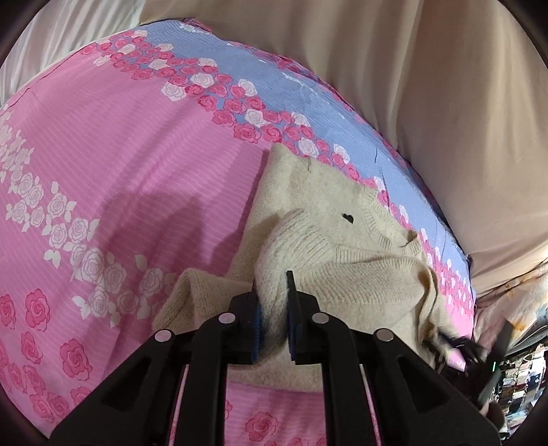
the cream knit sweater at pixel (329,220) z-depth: 25.4 cm
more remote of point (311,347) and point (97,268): point (97,268)
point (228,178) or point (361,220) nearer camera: point (228,178)
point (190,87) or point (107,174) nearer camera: point (107,174)
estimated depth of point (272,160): 23.3 cm
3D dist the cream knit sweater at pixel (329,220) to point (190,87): 26.0 cm
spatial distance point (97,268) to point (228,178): 15.4 cm
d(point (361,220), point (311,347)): 25.7 cm
